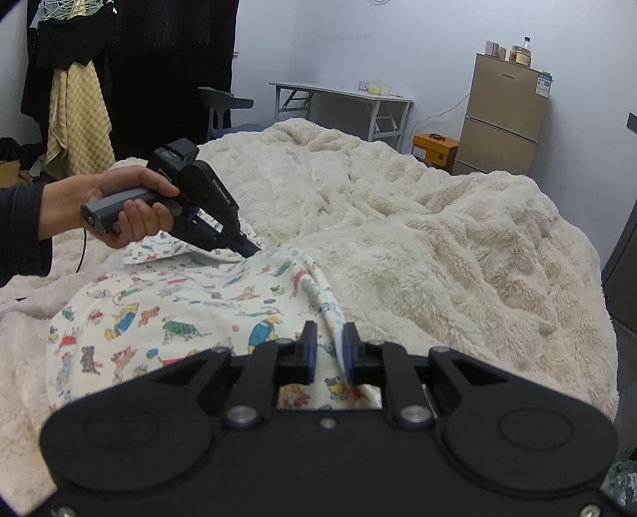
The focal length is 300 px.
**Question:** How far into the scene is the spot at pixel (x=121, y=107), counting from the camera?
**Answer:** 1.41 meters.

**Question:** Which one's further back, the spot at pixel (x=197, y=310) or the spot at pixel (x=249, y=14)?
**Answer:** The spot at pixel (x=249, y=14).

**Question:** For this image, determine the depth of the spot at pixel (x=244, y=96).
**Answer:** 2.19 meters.

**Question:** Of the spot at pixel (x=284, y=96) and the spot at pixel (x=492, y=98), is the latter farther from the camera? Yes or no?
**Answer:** No.

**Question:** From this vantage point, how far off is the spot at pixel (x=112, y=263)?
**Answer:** 0.43 meters.

